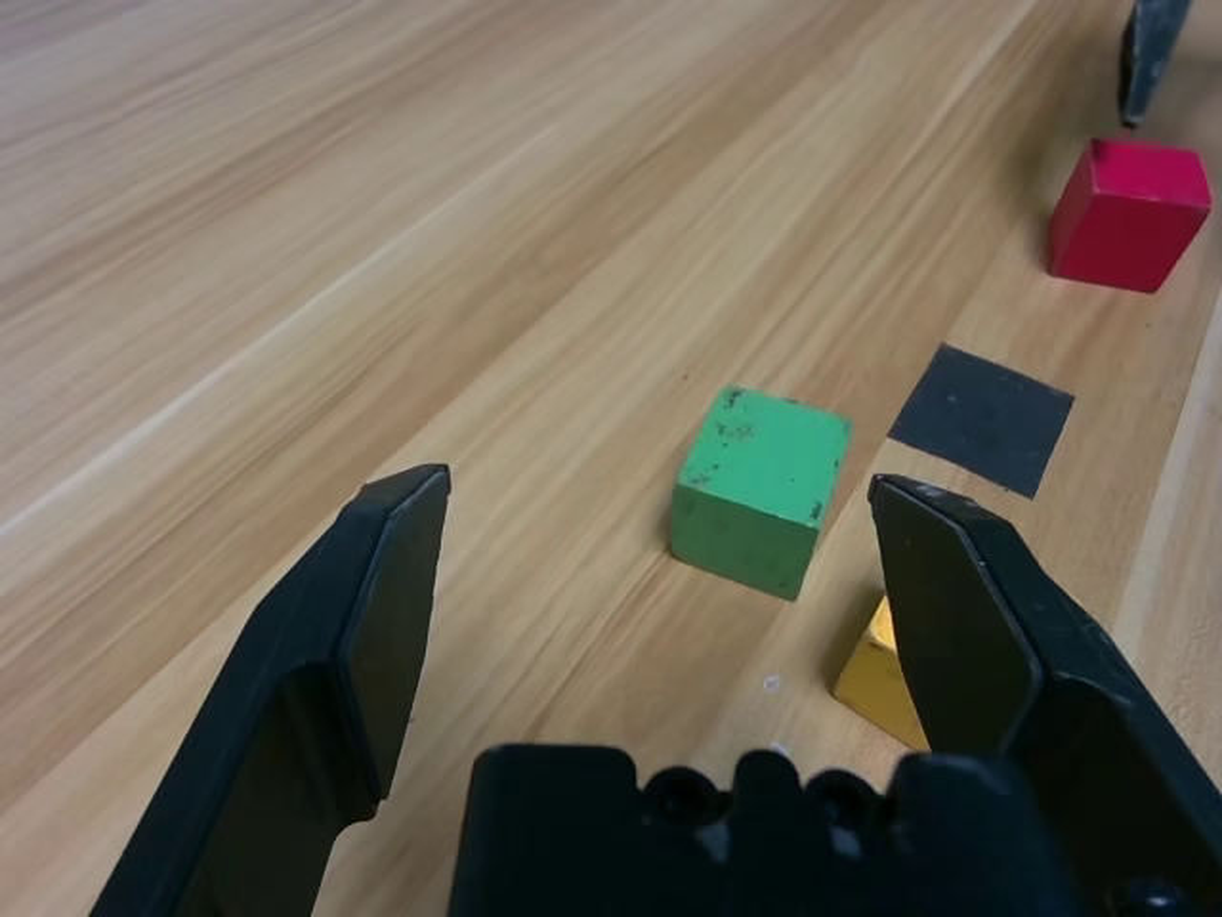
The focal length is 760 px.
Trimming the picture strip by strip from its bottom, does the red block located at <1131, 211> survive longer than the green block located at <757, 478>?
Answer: yes
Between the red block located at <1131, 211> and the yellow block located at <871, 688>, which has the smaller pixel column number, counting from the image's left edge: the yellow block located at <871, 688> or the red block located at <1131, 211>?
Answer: the yellow block
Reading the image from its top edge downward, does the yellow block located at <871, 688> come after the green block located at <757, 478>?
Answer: yes
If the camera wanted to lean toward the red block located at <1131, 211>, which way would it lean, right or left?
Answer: right
